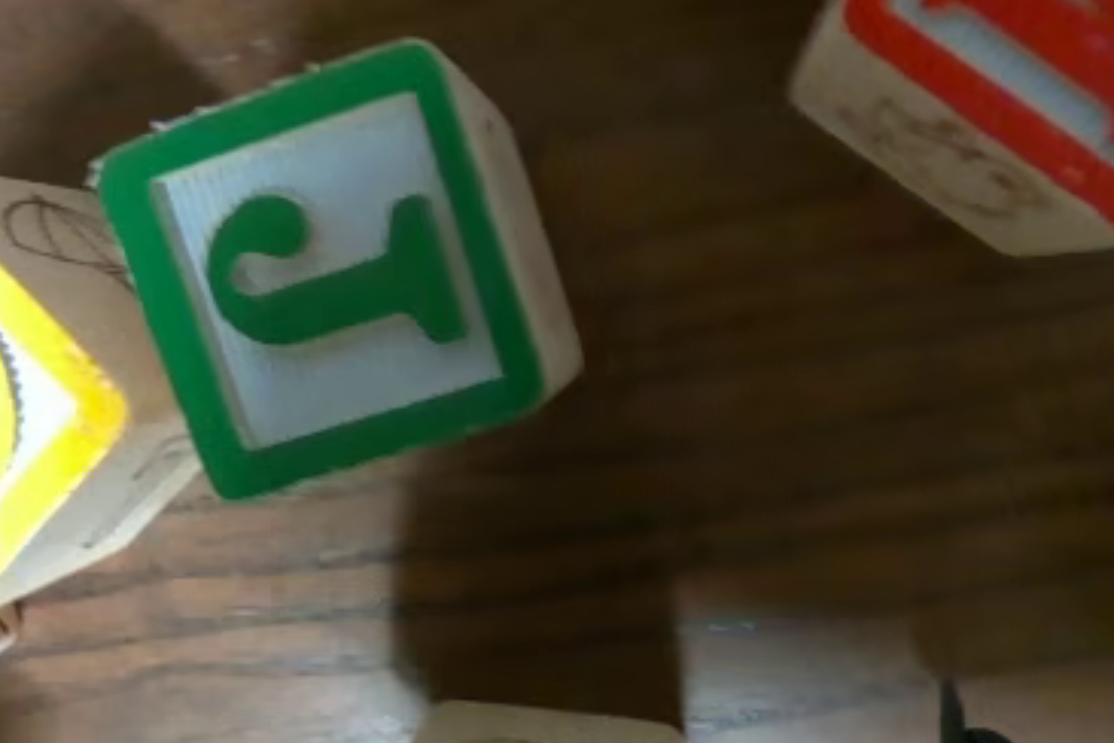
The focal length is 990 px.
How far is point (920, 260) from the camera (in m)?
0.105
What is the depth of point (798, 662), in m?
0.113
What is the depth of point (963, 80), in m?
0.072
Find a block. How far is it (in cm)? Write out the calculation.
Pixel: (324, 208)
Opposite edges: (277, 87), (410, 447)
Span in the image = √((410 − 277)² + (447 − 87)²) = 384 px
Actual span ≈ 3.0 cm
Depth = focal length × actual span / span in the image = 990 × 3.0 / 384 = 7.7 cm
